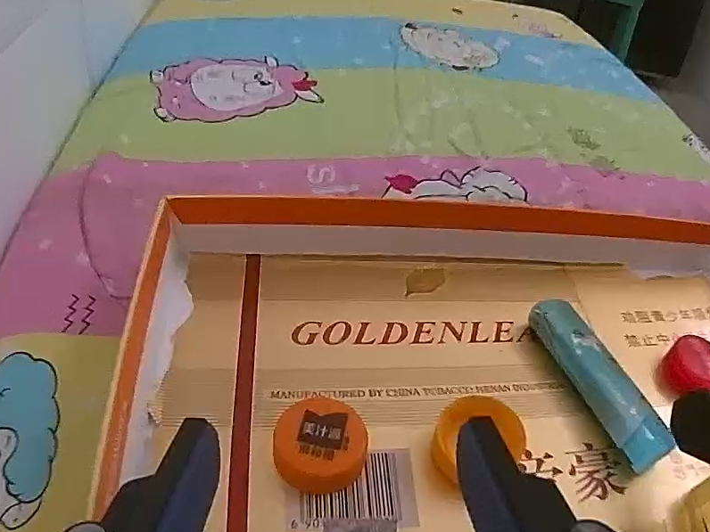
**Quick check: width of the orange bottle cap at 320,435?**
2.9 cm

